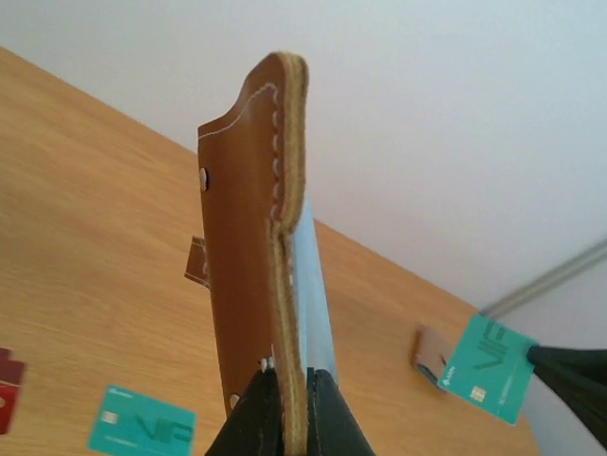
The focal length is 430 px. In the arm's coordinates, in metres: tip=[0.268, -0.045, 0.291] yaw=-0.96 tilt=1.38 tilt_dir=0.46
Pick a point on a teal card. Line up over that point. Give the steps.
Teal card: at (139, 429)
Going straight down, the gripper lands: below the image
Error right in the image ≈ 0.062 m
Error up in the image ≈ 0.120 m
Image right, in the arm's axes = (cos(yaw), sin(yaw)) = (cos(-0.96), sin(-0.96)) = (0.574, -0.819)
Image up, in the arm's axes = (-sin(yaw), cos(yaw)) = (0.819, 0.574)
Move = error right × image right + error up × image up = 0.062 × (0.574, -0.819) + 0.120 × (0.819, 0.574) = (0.134, 0.018) m
New position = tip + move = (0.268, -0.045) + (0.134, 0.018) = (0.402, -0.027) m
Distance to move = √(0.134² + 0.018²) = 0.135 m
Lined up to begin with (within 0.02 m)? 0.135 ≥ 0.02, so no
